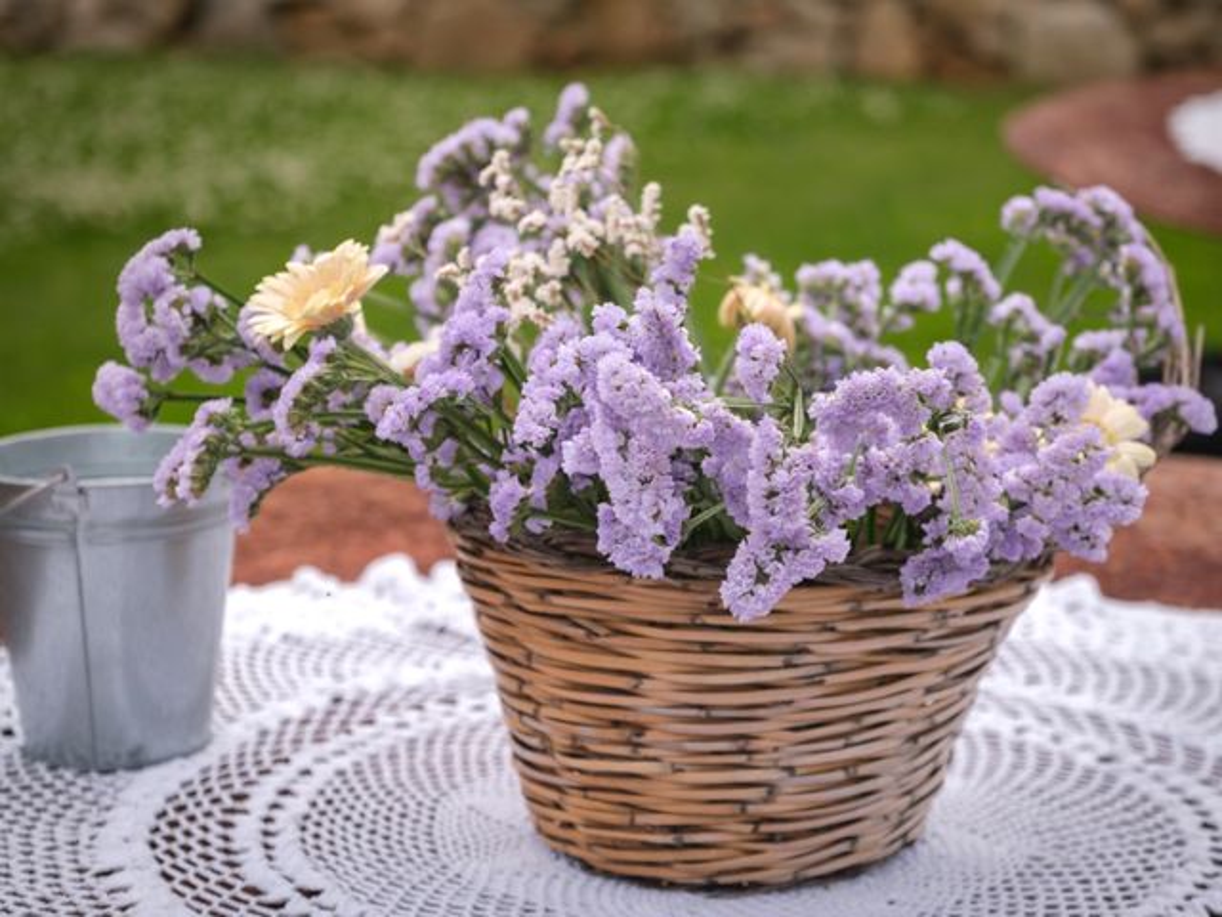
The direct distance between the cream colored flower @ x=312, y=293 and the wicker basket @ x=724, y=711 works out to 0.9 ft.
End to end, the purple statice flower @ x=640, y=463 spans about 0.3 ft.
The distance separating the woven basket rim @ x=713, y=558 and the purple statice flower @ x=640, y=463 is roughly 0.3 ft.
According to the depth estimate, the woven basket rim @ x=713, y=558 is 4.2 ft from the camera.
